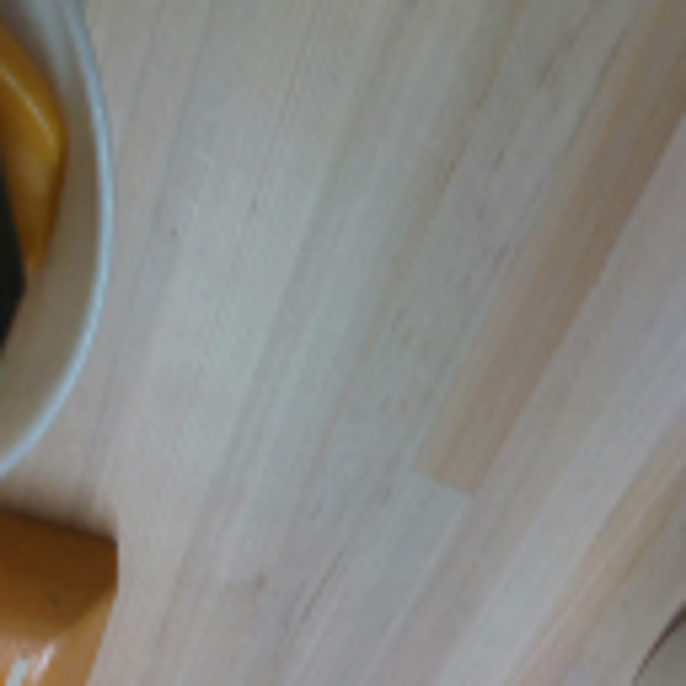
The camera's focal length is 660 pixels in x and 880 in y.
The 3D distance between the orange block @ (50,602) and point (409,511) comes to 5.0 inches.
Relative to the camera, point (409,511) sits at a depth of 10.1 inches.
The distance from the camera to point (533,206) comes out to 8.2 inches.
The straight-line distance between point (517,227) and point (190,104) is 4.1 inches.
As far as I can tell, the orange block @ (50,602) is 8.0 inches from the camera.
